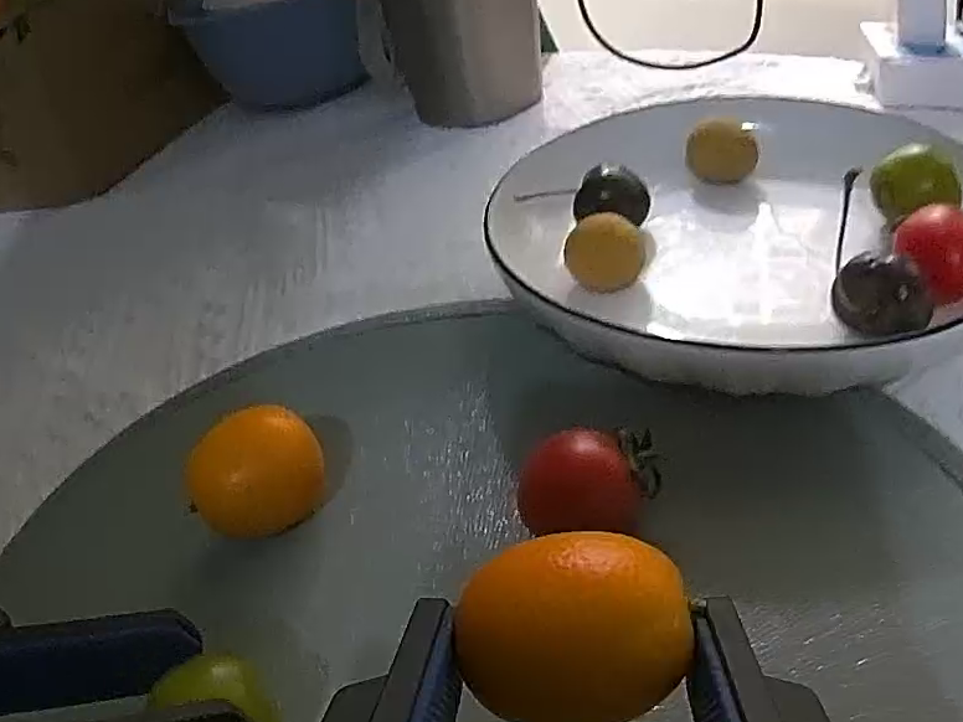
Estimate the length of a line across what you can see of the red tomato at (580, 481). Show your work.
Real size ≈ 2.7 cm
Edge pixels: (517, 484), (637, 479)
Apparent size = sqrt((637 - 517)^2 + (484 - 479)^2) = 120 px
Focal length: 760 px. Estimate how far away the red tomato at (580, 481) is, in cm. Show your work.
Distance = focal length * real size / apparent size = 760 * 2.7 / 120 = 17.1 cm
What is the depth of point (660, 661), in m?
0.105
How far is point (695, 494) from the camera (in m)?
0.185
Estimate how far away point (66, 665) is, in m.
0.127
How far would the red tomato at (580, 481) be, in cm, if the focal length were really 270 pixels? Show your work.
Distance = focal length * real size / apparent size = 270 * 2.7 / 120 = 6.1 cm
